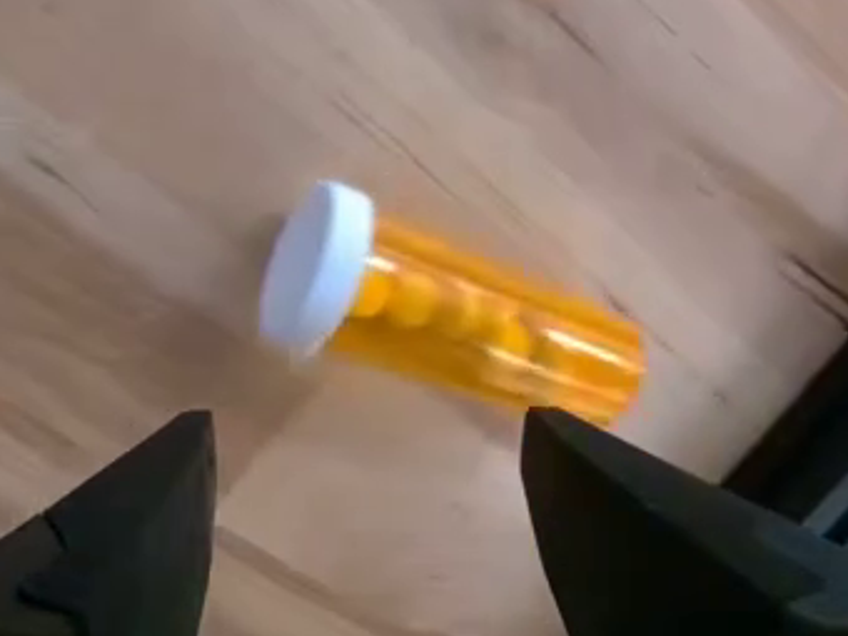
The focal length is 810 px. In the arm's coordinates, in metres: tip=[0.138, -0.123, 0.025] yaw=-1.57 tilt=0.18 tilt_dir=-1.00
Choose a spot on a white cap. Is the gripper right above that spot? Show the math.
White cap: at (315, 263)
Where the gripper would land: (346, 372)
Offset right in the picture ~ -0.007 m
Offset up in the picture ~ 0.021 m
Picture right, in the arm's axes = (cos(yaw), sin(yaw)) = (cos(-1.57), sin(-1.57)) = (0.001, -1.000)
Picture up, in the arm's axes = (-sin(yaw), cos(yaw)) = (1.000, 0.001)
Move = offset right * picture right + offset up * picture up = -0.007 * (0.001, -1.000) + 0.021 * (1.000, 0.001) = (0.021, 0.007) m
Goal = tip + move = (0.138, -0.123) + (0.021, 0.007) = (0.159, -0.116) m
Length of the move = sqrt(0.021**2 + 0.007**2) = 0.022 m
Lined up (within 0.02 m)? 0.022 >= 0.02, so no
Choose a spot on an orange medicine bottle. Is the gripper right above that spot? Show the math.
Orange medicine bottle: at (475, 332)
Where the gripper would land: (346, 372)
Offset right in the picture ~ 0.021 m
Offset up in the picture ~ 0.007 m
Picture right, in the arm's axes = (cos(yaw), sin(yaw)) = (cos(-1.57), sin(-1.57)) = (0.001, -1.000)
Picture up, in the arm's axes = (-sin(yaw), cos(yaw)) = (1.000, 0.001)
Move = offset right * picture right + offset up * picture up = 0.021 * (0.001, -1.000) + 0.007 * (1.000, 0.001) = (0.007, -0.021) m
Goal = tip + move = (0.138, -0.123) + (0.007, -0.021) = (0.145, -0.144) m
Length of the move = sqrt(0.007**2 + (-0.021)**2) = 0.022 m
Lined up (within 0.02 m)? 0.022 >= 0.02, so no
